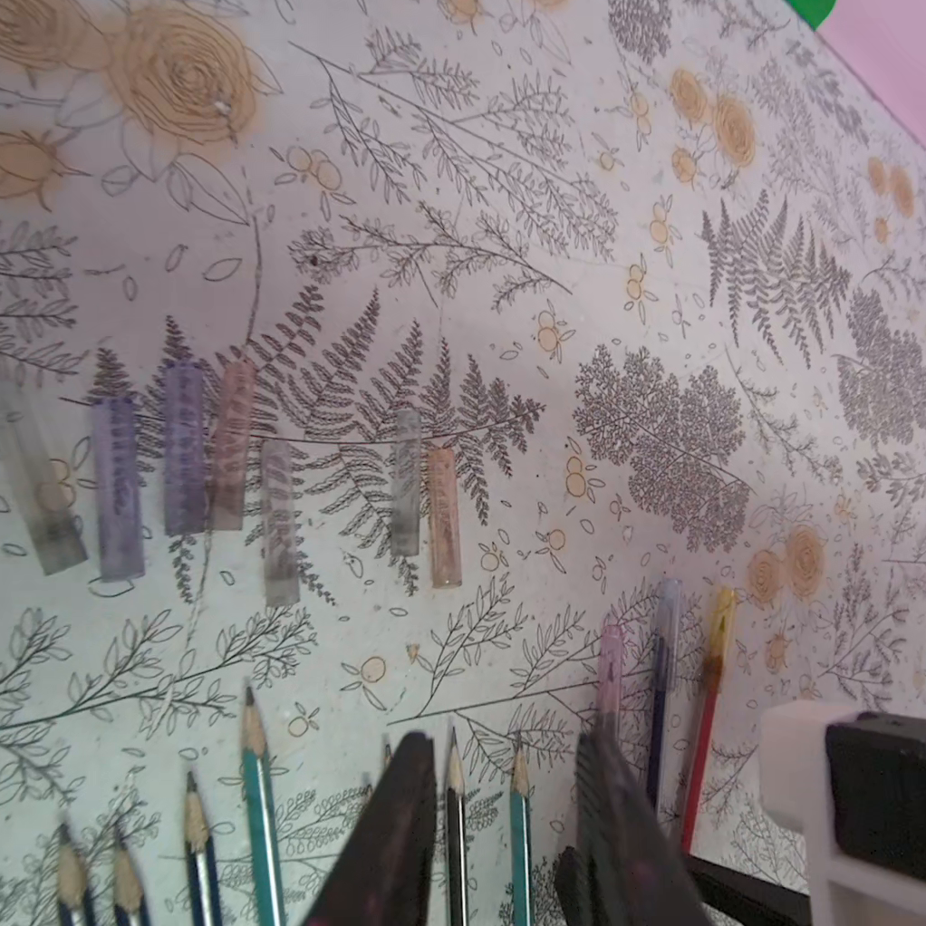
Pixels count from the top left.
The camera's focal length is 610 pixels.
The off-center distance of the black pencil at [200, 849] from the gripper centerline is 8.6 cm left.
Along the gripper's pointing direction, the black pencil at [200, 849] lies ahead of the fingertips by 3.6 cm.
